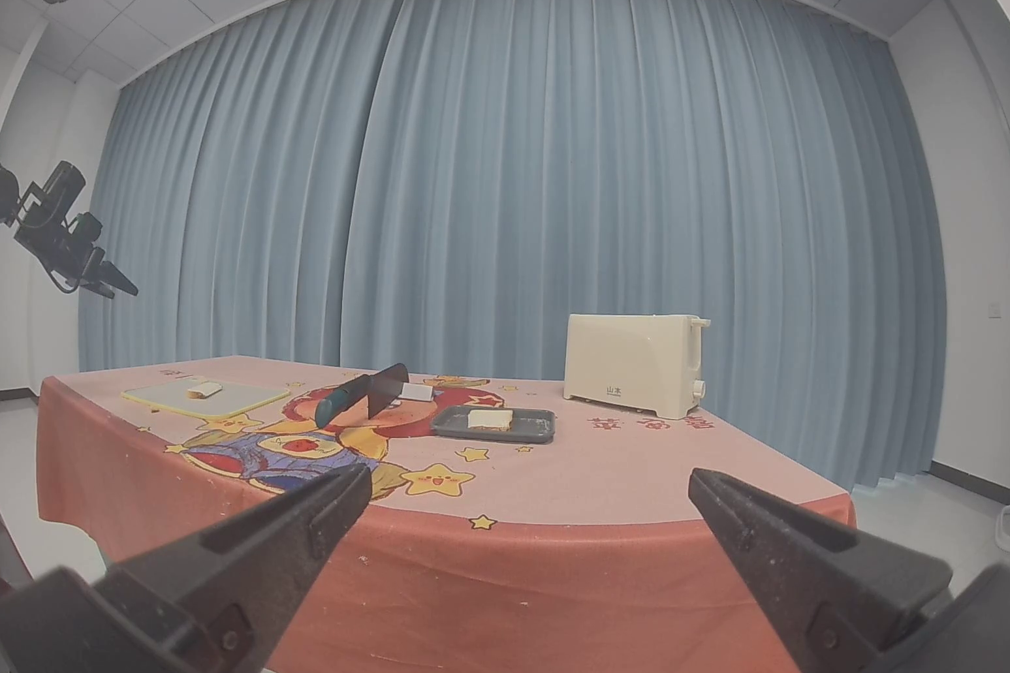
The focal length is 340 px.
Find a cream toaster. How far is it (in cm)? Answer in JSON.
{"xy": [644, 363], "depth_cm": 51.5}
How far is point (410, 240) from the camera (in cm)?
133.4
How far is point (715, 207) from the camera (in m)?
1.296
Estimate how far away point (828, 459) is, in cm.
125.3
